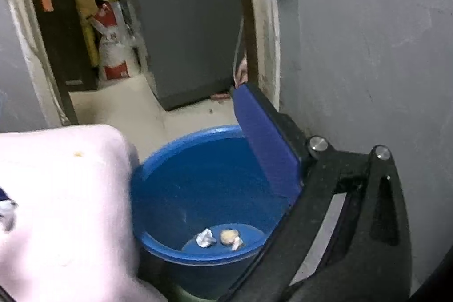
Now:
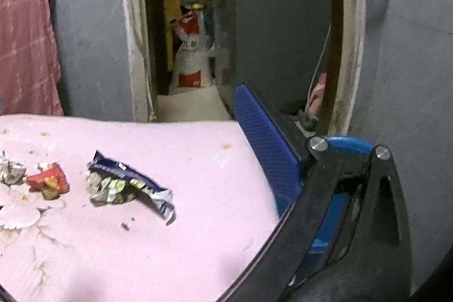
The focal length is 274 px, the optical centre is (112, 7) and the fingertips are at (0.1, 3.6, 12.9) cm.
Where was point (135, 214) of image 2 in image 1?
out of view
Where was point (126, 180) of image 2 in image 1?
out of view
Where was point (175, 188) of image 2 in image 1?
[22, 198]
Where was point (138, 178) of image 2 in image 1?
out of view
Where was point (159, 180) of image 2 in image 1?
[9, 190]
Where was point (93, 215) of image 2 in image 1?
out of view
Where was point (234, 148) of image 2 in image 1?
[87, 156]
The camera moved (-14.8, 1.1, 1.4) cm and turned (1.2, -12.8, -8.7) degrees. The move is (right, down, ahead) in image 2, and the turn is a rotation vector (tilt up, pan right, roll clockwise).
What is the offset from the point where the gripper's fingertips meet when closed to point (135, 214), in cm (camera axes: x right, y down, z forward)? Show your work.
Match in image 1: out of view, so can't triangulate
Estimated depth ≈ 21.6 cm
Right of the camera ≈ 2.3 cm
Down from the camera ≈ 20.8 cm
From the fingertips = (right, down, depth) − fingertips = (2.3, 20.8, 21.6) − (0.1, 3.6, 12.9) = (2.2, 17.2, 8.7) cm
Between the fingers? no
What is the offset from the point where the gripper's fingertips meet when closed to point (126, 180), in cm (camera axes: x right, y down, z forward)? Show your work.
Match in image 1: out of view, so can't triangulate
Estimated depth ≈ 24.3 cm
Right of the camera ≈ 1.4 cm
Down from the camera ≈ 17.9 cm
From the fingertips = (right, down, depth) − fingertips = (1.4, 17.9, 24.3) − (0.1, 3.6, 12.9) = (1.3, 14.3, 11.4) cm
Between the fingers? no
